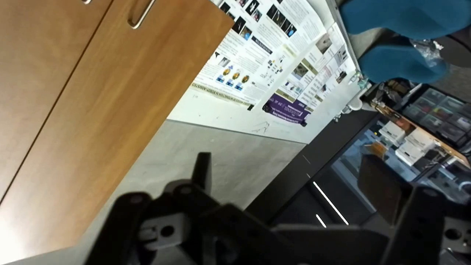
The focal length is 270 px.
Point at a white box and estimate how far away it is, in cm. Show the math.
Position in the image: (391, 131)
Opposite edges: (384, 126), (402, 139)
Apparent size = sqrt((402 - 384)**2 + (139 - 126)**2) = 22 px
Actual size ~ 31.3 cm
Depth = focal length * actual size / apparent size = 270 * 31.3 / 22 = 384.1 cm
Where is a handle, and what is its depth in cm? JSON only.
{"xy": [134, 26], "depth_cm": 57.6}
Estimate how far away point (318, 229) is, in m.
0.094
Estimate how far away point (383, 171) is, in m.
0.136
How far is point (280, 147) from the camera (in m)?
3.026
